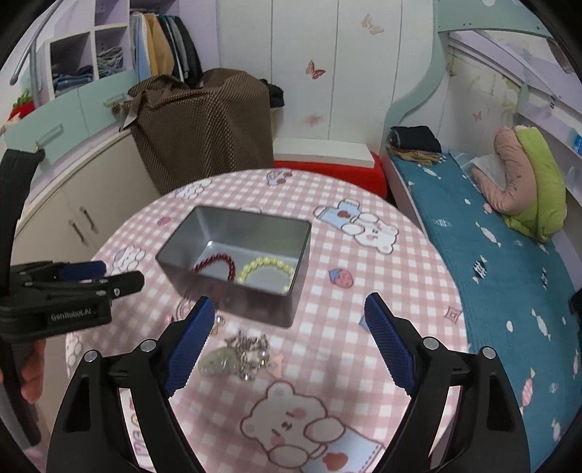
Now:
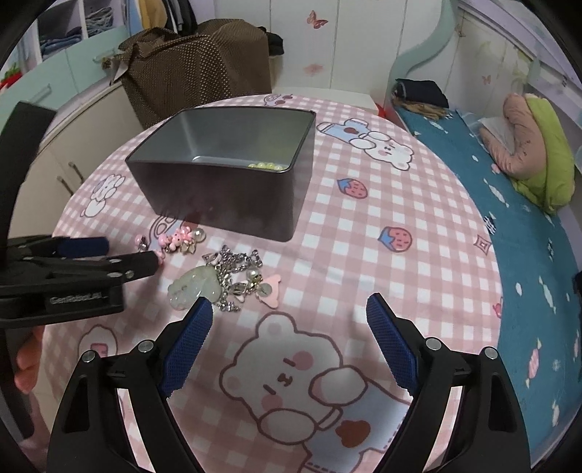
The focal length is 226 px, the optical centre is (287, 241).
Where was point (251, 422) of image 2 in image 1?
[263, 454]
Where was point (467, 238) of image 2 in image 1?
[438, 311]
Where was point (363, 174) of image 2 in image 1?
[351, 263]
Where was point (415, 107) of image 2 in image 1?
[409, 155]
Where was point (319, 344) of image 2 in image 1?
[311, 402]
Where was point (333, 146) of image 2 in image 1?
[327, 234]
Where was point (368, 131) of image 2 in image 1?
[359, 213]
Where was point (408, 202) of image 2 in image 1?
[388, 286]
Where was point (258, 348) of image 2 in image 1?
[267, 405]
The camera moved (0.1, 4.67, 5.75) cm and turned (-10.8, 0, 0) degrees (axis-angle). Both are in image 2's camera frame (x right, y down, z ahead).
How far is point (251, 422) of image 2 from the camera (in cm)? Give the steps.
In image 1: (263, 454)
Lens distortion: too large to triangulate
Depth by eye ~ 10.4 cm
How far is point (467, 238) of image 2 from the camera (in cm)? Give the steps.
In image 1: (438, 311)
Lens distortion: too large to triangulate
Depth by eye ~ 17.6 cm
